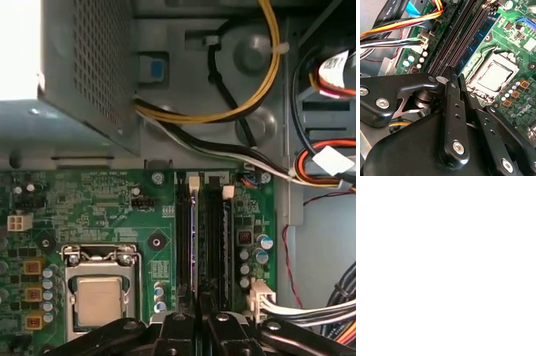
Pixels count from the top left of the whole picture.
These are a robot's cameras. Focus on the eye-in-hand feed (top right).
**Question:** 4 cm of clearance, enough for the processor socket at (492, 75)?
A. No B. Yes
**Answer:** A

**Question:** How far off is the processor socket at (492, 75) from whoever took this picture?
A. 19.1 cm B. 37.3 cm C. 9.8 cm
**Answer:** A

